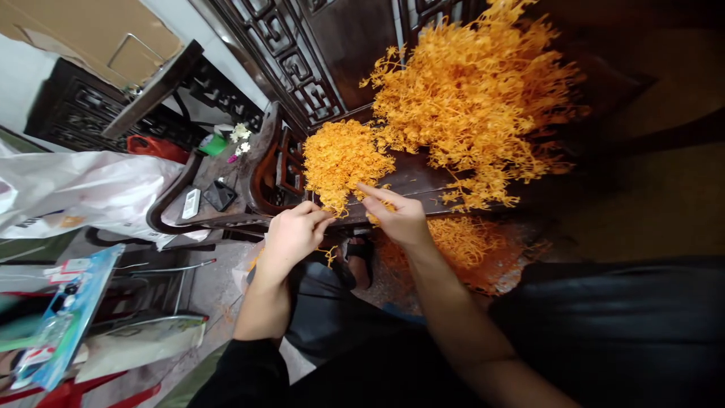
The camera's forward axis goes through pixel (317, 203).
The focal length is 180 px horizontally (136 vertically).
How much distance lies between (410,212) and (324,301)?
279mm

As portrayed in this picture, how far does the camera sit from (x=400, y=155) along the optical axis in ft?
1.67

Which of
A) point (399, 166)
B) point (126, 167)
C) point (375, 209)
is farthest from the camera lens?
point (126, 167)

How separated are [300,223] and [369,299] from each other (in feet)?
2.16

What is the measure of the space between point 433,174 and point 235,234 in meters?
0.81

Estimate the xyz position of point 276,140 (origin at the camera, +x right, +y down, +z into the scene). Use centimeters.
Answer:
(-11.6, -23.8, 50.6)

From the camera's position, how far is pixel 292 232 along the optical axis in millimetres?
238

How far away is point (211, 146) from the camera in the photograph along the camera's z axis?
687mm

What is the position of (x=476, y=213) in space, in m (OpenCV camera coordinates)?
(0.494, 0.038, 0.550)

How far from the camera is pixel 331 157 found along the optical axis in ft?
1.51

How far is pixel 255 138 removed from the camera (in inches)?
22.95

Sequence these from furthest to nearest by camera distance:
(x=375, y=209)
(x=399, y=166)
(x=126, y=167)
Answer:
(x=126, y=167) > (x=399, y=166) > (x=375, y=209)

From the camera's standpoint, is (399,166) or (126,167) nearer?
(399,166)

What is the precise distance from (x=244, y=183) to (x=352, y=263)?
0.54 m

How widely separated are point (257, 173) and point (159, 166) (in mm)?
483

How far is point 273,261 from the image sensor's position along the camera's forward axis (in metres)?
0.24

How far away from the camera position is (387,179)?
1.637 ft

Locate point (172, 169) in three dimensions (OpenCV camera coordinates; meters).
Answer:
(-0.544, -0.173, 0.667)

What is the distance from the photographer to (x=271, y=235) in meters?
0.26

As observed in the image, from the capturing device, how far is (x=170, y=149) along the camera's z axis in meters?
0.77

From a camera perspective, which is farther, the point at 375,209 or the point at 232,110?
the point at 232,110

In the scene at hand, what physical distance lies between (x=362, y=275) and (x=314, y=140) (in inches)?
24.46

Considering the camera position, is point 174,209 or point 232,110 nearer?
point 232,110
